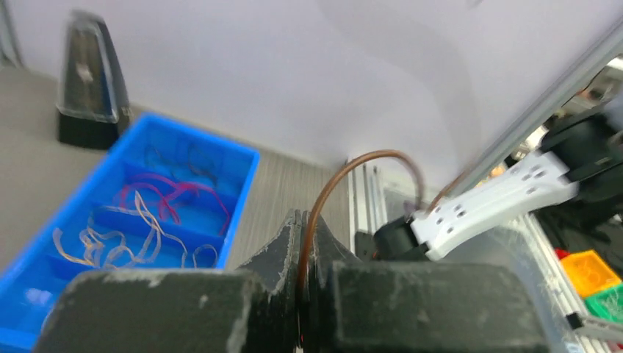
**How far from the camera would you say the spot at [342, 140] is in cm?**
~73.8 cm

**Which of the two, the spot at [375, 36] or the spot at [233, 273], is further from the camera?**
the spot at [375, 36]

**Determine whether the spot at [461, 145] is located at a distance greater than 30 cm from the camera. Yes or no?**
yes

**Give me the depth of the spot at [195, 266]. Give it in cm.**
~45.7 cm

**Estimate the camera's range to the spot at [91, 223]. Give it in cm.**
~42.5 cm

